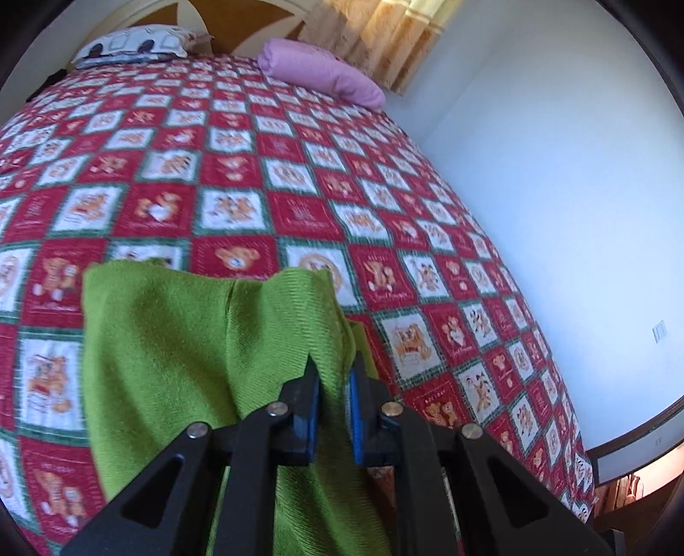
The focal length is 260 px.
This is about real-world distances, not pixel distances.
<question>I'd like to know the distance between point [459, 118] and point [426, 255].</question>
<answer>160.9 cm.</answer>
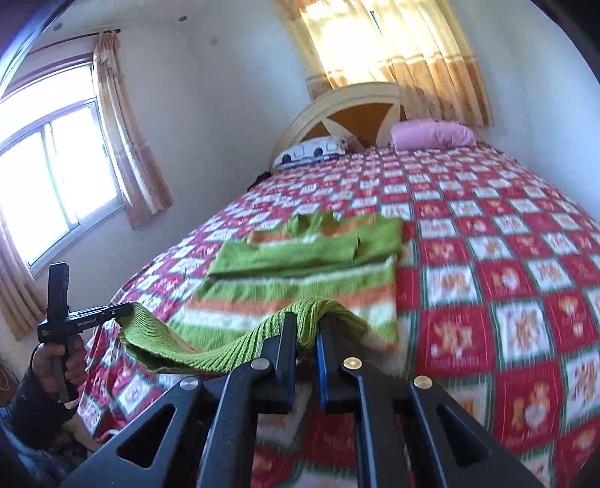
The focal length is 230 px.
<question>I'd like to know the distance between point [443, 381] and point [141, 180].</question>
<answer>176.5 cm.</answer>
